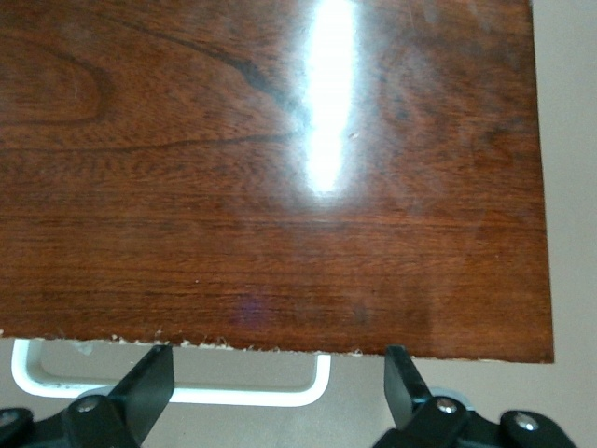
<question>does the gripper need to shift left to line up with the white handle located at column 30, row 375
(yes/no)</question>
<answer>Yes</answer>
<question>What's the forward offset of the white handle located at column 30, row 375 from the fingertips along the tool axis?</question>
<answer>About 2.2 cm</answer>
